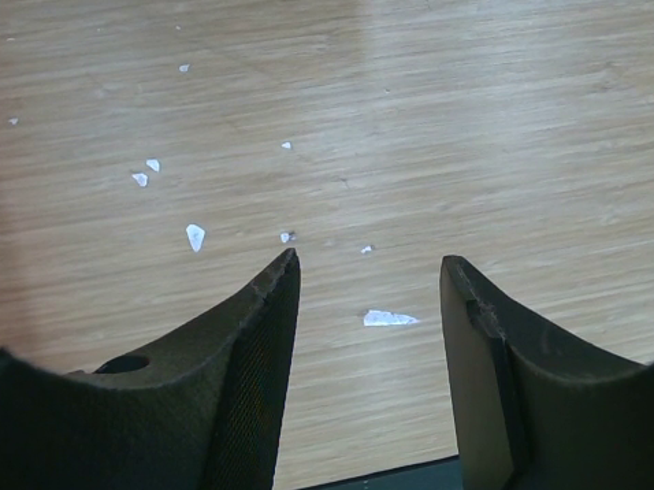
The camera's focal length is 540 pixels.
The approach depth from the fingertips to the small white scrap at pixel (x=194, y=231) is about 3.4 in.
Lining my fingers up with the small white scrap at pixel (x=194, y=231) takes a sideways move of 3.8 in to the left.
